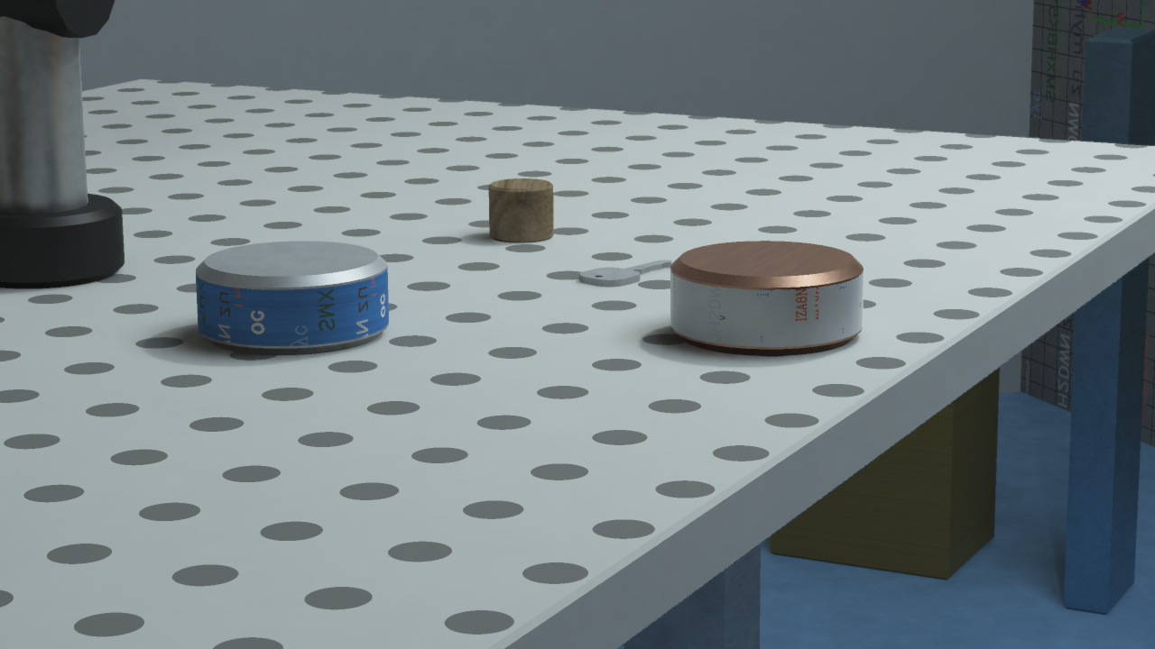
Q1. In this image, which is closer: the can seen at 766,297 or the cylinder seen at 521,210?
A1. the can

Q2. Can you estimate how far the can seen at 766,297 is from the cylinder seen at 521,210?
A2. 27 cm

Q3. Compare the depth of the key seen at 620,274 and the point at 850,591; which is closer to the camera?
A3. the key seen at 620,274

Q4. How far into the scene is the point at 319,239, counting from the camera?
A4. 133 cm

Q5. Would the point at 331,367 be more than 160 cm from the camera in this shot? (Y/N)
A5. N

